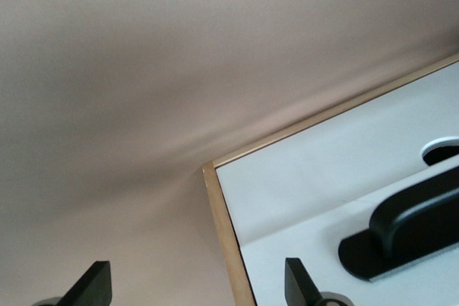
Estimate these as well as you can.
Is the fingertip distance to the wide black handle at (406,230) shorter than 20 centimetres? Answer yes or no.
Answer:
Yes
